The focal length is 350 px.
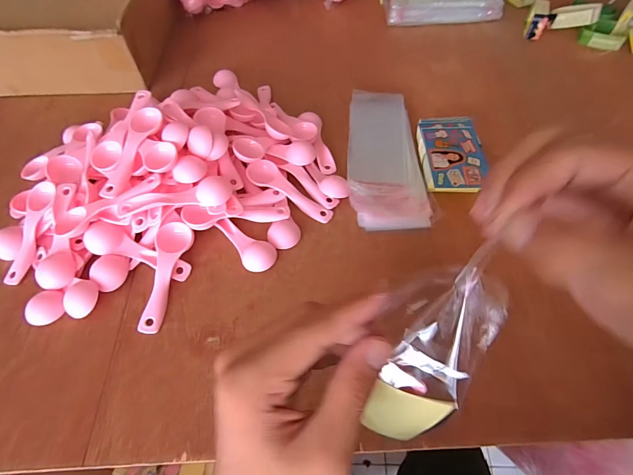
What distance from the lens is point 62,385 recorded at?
0.320 meters

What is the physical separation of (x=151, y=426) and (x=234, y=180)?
10.09 inches

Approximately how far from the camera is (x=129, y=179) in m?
0.389

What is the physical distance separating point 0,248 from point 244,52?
0.491 metres

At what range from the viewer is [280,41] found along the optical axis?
66.5 centimetres

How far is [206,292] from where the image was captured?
36.9cm

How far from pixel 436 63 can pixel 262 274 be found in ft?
1.520

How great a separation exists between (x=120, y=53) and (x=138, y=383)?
0.461 m

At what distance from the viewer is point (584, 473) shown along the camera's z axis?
530mm

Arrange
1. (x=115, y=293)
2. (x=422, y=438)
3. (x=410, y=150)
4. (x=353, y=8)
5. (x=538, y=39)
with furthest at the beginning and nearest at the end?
(x=353, y=8), (x=538, y=39), (x=410, y=150), (x=115, y=293), (x=422, y=438)

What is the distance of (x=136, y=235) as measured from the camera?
0.391 m

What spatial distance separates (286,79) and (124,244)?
1.205ft

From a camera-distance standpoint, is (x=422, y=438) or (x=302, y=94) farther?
(x=302, y=94)

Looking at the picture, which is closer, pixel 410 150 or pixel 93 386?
pixel 93 386

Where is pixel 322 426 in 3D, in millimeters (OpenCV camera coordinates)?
(3, 86, 161)

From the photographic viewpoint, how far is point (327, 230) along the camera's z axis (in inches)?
15.99

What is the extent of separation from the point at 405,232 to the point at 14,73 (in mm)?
628

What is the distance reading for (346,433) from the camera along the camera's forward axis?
160mm

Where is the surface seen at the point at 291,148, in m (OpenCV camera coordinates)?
(-0.031, -0.112, 0.448)

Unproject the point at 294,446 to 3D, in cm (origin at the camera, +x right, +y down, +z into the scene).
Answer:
(-1.0, 9.3, 15.7)

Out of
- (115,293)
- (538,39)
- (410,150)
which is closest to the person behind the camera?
(115,293)

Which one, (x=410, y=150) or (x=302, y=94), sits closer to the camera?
(x=410, y=150)

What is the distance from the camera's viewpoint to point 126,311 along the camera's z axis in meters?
0.357
